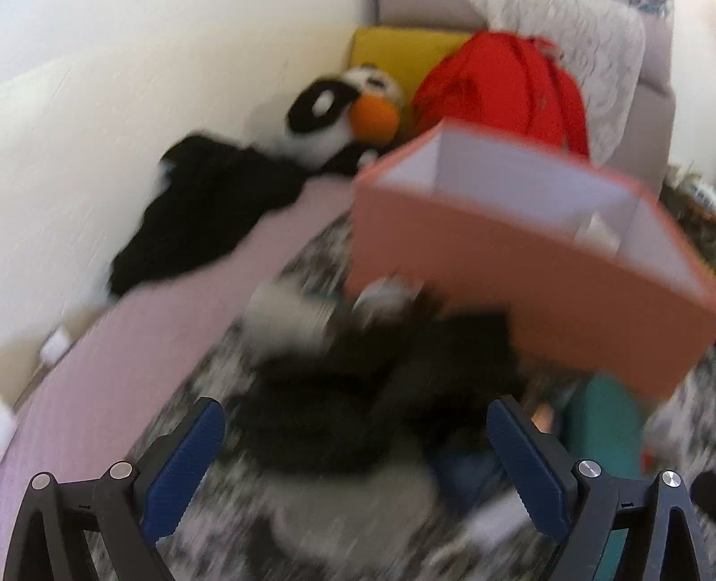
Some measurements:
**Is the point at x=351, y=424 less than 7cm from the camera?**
No.

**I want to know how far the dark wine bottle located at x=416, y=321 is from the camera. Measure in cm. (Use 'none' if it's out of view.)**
none

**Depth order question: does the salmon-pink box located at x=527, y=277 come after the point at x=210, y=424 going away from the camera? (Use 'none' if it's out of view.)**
Yes.

